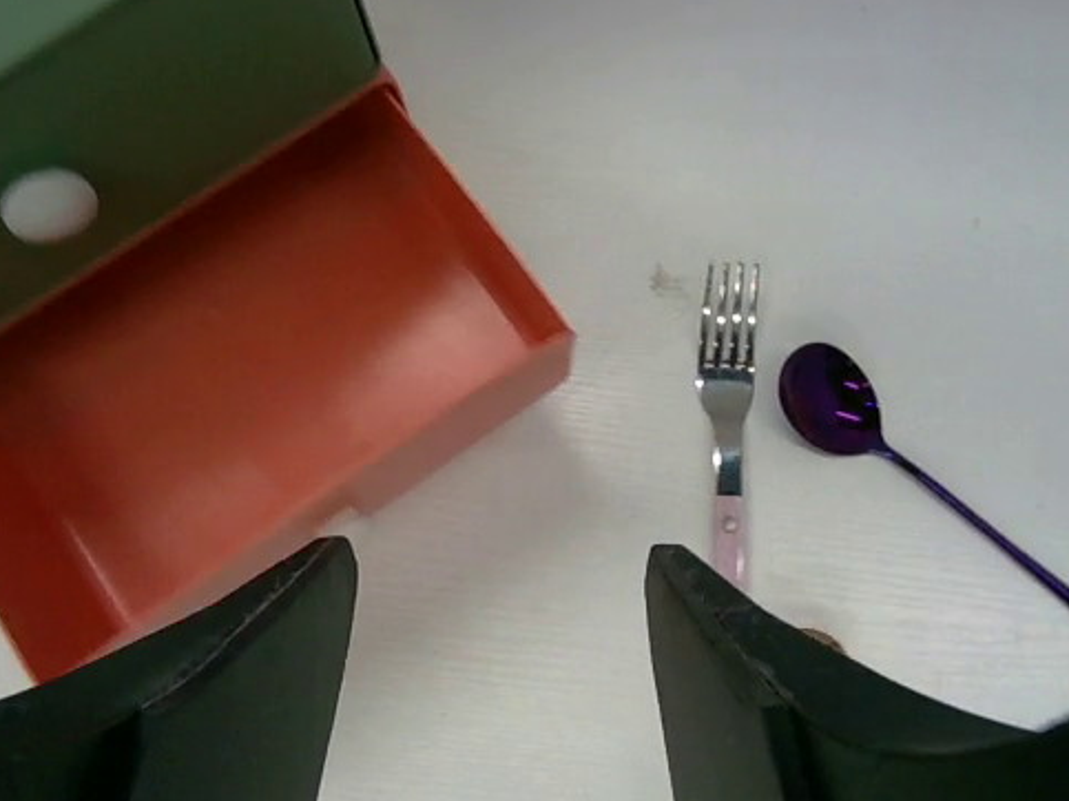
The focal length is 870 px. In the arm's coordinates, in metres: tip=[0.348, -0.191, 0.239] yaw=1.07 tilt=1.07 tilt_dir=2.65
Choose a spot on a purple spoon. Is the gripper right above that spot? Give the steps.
Purple spoon: pixel (839, 403)
Where the gripper would land: (529, 598)
Offset right in the picture ≈ 0.127 m
Offset up in the picture ≈ 0.078 m
Picture right, in the arm's axes = (cos(yaw), sin(yaw)) = (cos(1.07), sin(1.07)) = (0.480, 0.877)
Picture up, in the arm's axes = (-sin(yaw), cos(yaw)) = (-0.877, 0.480)
Move = offset right × picture right + offset up × picture up = 0.127 × (0.480, 0.877) + 0.078 × (-0.877, 0.480) = (-0.007, 0.149) m
New position = tip + move = (0.348, -0.191) + (-0.007, 0.149) = (0.341, -0.042) m
Length of the move = √((-0.007)² + 0.149²) = 0.149 m
Lined up (within 0.02 m)? 0.149 ≥ 0.02, so no
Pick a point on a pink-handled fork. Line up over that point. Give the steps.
Pink-handled fork: pixel (727, 414)
Where the gripper would land: (529, 598)
Offset right in the picture ≈ 0.085 m
Offset up in the picture ≈ 0.078 m
Picture right, in the arm's axes = (cos(yaw), sin(yaw)) = (cos(1.07), sin(1.07)) = (0.480, 0.877)
Picture up, in the arm's axes = (-sin(yaw), cos(yaw)) = (-0.877, 0.480)
Move = offset right × picture right + offset up × picture up = 0.085 × (0.480, 0.877) + 0.078 × (-0.877, 0.480) = (-0.028, 0.112) m
New position = tip + move = (0.348, -0.191) + (-0.028, 0.112) = (0.320, -0.079) m
Length of the move = √((-0.028)² + 0.112²) = 0.115 m
Lined up already (within 0.02 m)? 0.115 ≥ 0.02, so no
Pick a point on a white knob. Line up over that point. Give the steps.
White knob: pixel (49, 204)
Where the gripper would land: (529, 598)
Offset right in the picture ≈ -0.110 m
Offset up in the picture ≈ 0.086 m
Picture right, in the arm's axes = (cos(yaw), sin(yaw)) = (cos(1.07), sin(1.07)) = (0.480, 0.877)
Picture up, in the arm's axes = (-sin(yaw), cos(yaw)) = (-0.877, 0.480)
Move = offset right × picture right + offset up × picture up = -0.110 × (0.480, 0.877) + 0.086 × (-0.877, 0.480) = (-0.128, -0.055) m
New position = tip + move = (0.348, -0.191) + (-0.128, -0.055) = (0.220, -0.246) m
Length of the move = √((-0.128)² + (-0.055)²) = 0.139 m
Lined up already (within 0.02 m)? 0.139 ≥ 0.02, so no
